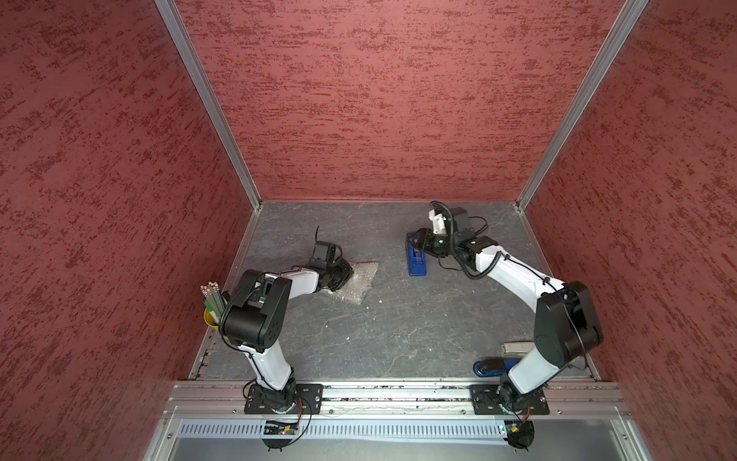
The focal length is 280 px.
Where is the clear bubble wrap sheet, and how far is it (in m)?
(354, 290), 0.913 m
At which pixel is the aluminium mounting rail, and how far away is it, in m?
(339, 398), 0.769 m
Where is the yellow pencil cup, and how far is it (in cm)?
(210, 320), 81.6 cm
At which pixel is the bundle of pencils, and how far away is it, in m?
(214, 302), 0.786 m
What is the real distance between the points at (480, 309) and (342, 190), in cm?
72.5
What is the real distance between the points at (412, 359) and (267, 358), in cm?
44.2
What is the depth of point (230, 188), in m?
1.068
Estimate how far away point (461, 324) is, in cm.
89.4
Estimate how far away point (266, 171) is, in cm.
114.8
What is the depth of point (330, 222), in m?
1.174
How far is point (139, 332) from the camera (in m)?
0.657
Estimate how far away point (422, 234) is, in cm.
80.4
